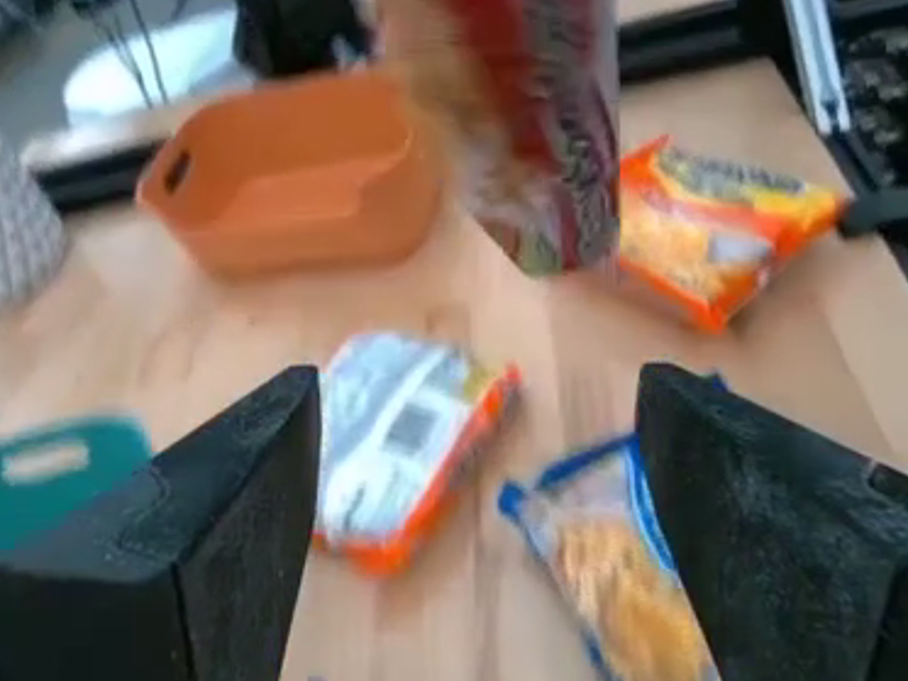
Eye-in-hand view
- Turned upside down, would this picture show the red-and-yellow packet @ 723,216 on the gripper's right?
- no
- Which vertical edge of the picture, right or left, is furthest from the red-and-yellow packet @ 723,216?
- left
